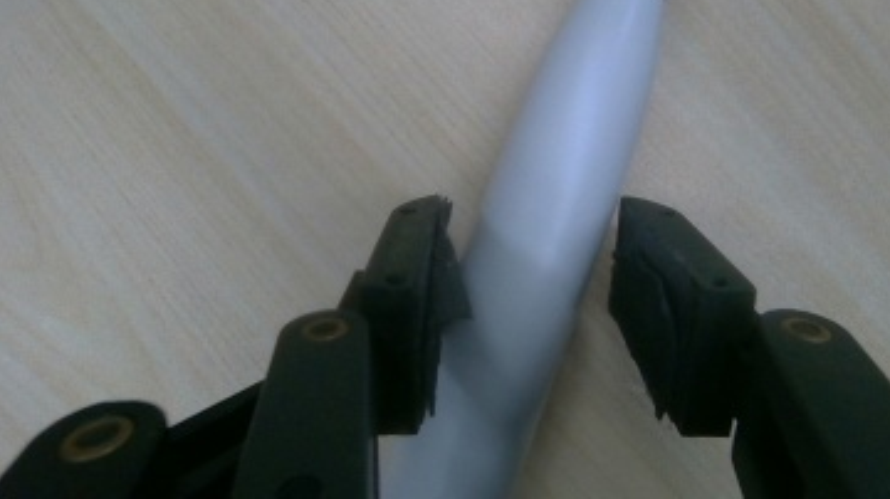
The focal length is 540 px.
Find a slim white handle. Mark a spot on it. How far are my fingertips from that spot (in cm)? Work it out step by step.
Where the fingertips would meet: pixel (523, 233), depth ≈ 11.2 cm
Slim white handle: pixel (552, 193), depth ≈ 9.3 cm
Ahead = object depth − fingertip depth = 9.3 − 11.2 = -1.9 cm
Right of the fingertips ≈ 0.3 cm
Down from the fingertips ≈ -0.8 cm
Straight-line distance = √(ahead² + right² + down²) = √((-1.9)² + 0.3² + (-0.8)²) = 2.1 cm
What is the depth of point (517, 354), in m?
0.09
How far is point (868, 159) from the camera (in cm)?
12.3
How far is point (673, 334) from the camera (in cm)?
7.5
